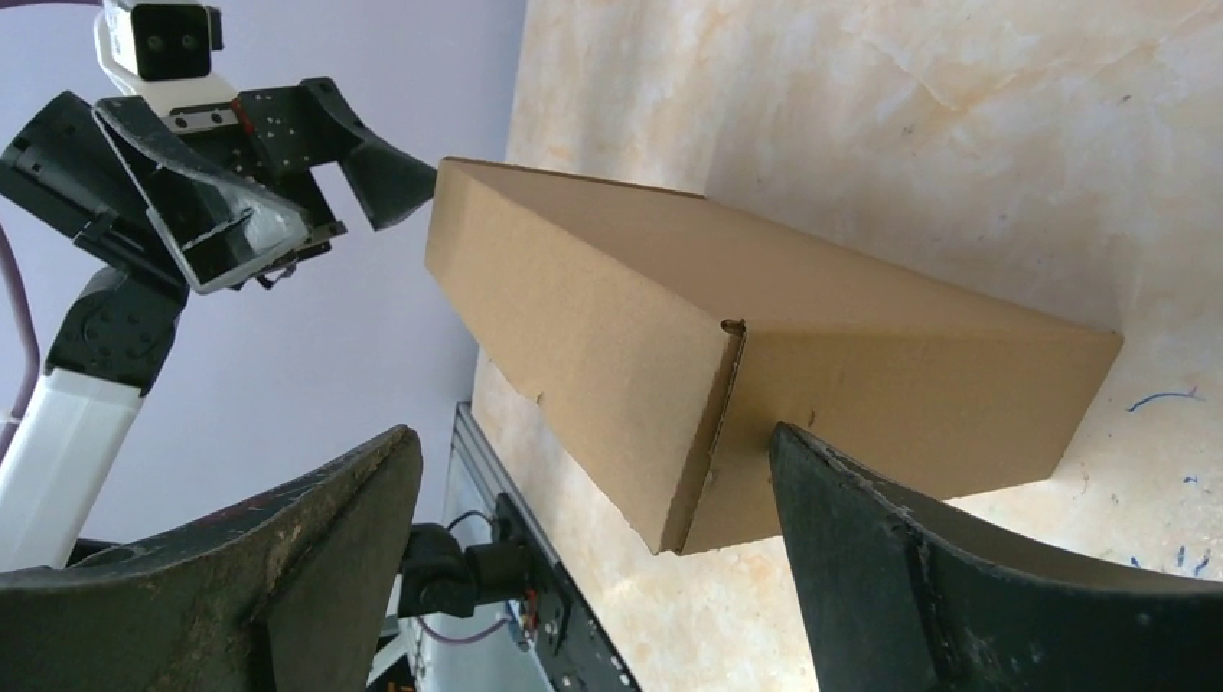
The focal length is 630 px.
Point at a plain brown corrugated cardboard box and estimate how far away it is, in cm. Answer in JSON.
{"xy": [685, 325], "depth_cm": 14.5}
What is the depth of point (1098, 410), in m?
0.23
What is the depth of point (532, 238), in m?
0.22
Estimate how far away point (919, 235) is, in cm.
29.1
